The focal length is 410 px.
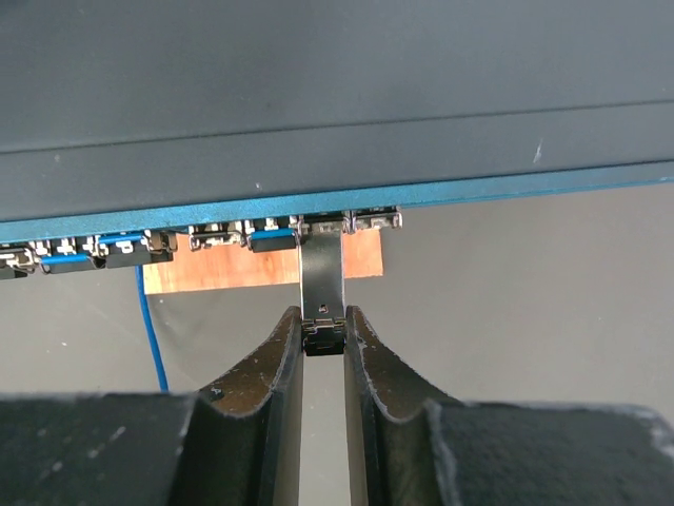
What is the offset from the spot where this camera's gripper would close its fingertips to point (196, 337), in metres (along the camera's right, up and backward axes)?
(-0.128, -0.056, -0.238)

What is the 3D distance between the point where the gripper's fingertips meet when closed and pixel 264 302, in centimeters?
25.6

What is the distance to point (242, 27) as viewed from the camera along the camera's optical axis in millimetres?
100

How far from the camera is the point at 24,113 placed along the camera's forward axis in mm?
95

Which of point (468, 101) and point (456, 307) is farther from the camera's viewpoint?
point (456, 307)

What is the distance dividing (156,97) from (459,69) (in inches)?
2.98

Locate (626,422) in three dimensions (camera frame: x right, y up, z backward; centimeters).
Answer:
(2.4, -1.4, -3.3)

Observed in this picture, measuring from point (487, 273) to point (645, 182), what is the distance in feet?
1.059

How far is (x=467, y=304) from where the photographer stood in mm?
421

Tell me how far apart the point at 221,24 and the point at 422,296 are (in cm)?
35.0

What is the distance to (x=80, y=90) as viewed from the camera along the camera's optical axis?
96 mm

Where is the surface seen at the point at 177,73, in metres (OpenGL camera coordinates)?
(-0.038, 0.044, -0.099)

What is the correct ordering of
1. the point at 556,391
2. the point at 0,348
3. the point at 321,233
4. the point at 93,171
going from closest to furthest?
1. the point at 93,171
2. the point at 321,233
3. the point at 0,348
4. the point at 556,391

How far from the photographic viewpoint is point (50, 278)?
0.374 meters

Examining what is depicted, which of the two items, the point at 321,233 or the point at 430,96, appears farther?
the point at 321,233

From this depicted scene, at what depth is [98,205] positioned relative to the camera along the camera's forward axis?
97mm

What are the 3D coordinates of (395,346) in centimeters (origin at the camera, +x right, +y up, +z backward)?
(5.8, -8.9, -41.0)

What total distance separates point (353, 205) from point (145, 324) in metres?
0.338

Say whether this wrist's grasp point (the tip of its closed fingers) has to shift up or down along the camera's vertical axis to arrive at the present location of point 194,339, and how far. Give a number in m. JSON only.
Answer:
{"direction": "down", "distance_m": 0.058}

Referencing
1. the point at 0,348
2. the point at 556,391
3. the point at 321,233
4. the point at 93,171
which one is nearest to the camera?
the point at 93,171

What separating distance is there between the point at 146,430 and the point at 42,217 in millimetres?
87

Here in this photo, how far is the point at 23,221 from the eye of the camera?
9.5 cm

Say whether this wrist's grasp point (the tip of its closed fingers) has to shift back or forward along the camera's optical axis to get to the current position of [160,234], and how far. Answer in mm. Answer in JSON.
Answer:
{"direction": "back", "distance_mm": 35}

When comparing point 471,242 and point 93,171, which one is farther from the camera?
point 471,242

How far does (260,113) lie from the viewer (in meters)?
0.100

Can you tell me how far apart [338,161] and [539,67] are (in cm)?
5.9

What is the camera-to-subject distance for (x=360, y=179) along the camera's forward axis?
0.337 ft
